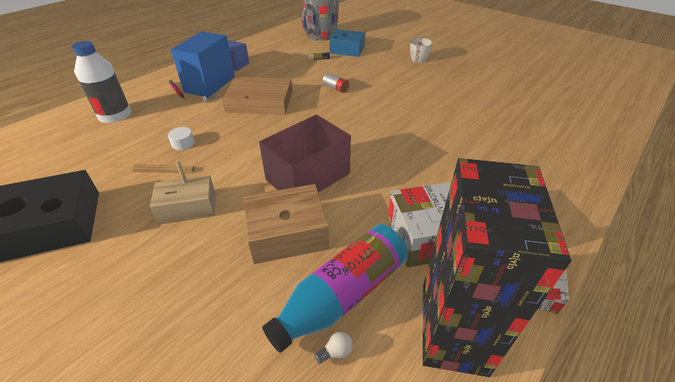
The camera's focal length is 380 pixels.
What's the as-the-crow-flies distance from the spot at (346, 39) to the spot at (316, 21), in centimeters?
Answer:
approx. 10.9 centimeters
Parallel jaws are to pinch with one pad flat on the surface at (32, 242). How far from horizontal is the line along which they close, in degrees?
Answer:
approx. 0°
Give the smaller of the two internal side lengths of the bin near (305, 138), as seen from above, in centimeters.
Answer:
approx. 7.2 centimeters
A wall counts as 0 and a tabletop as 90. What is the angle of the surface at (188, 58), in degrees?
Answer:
approx. 0°
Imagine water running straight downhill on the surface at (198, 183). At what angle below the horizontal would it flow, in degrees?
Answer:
approx. 0°
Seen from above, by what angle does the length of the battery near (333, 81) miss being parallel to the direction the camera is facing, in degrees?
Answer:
approx. 48°
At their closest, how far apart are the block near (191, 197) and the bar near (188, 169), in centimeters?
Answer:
approx. 5.2 centimeters
